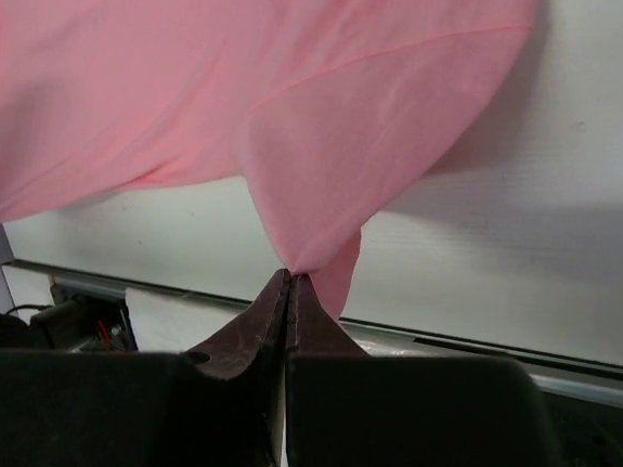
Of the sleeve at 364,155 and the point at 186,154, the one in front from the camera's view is the sleeve at 364,155.
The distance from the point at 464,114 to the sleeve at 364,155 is 5.3 cm.
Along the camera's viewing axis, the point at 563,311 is 21.7 cm out.
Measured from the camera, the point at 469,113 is 20.5 cm away.
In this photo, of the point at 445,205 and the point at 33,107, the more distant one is the point at 33,107.
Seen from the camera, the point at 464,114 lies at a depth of 20.7 cm.
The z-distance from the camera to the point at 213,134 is 31.0 cm.
